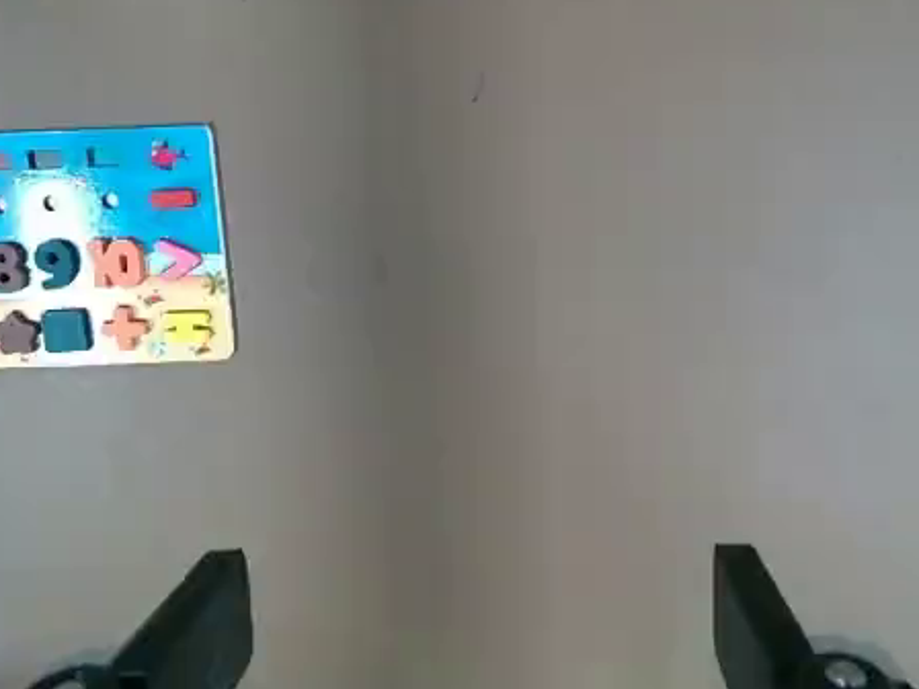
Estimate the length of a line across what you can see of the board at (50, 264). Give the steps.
Real size: about 17.9 cm
Opposite edges: (46, 131), (54, 365)
Size in pixels = sqrt((54 - 46)^2 + (365 - 131)^2) = 234 px
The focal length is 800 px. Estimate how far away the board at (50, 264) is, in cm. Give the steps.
Depth = focal length * real size / size in pixels = 800 * 17.9 / 234 = 61.2 cm
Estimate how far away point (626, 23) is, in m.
0.572
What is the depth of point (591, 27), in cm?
57.2
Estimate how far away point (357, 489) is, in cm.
63.4
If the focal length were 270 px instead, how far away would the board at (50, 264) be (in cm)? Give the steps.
Depth = focal length * real size / size in pixels = 270 * 17.9 / 234 = 20.7 cm
